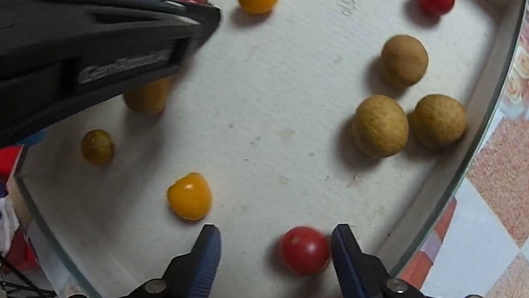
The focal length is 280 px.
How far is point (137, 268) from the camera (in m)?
0.148
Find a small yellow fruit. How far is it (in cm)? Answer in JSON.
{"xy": [97, 144], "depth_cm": 13.9}
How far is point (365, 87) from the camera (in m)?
0.132
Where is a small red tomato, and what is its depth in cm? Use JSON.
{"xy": [303, 246], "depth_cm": 11.4}
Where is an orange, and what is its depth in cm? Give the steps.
Position in the image: (188, 196)
Endpoints: (180, 178), (200, 218)
Span in the image = sqrt((200 - 180)^2 + (218 - 178)^2) = 45 px
Real span: about 2.2 cm
Depth = focal length * real span / span in the image = 280 * 2.2 / 45 = 13.7 cm
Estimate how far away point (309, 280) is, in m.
0.131
